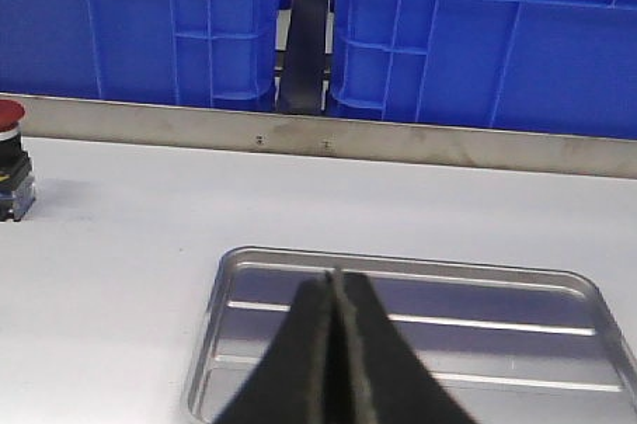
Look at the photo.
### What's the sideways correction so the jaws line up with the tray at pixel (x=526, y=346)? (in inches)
My estimate is 4.4 in right.

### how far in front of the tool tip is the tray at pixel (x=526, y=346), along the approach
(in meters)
Approximately 0.230 m.

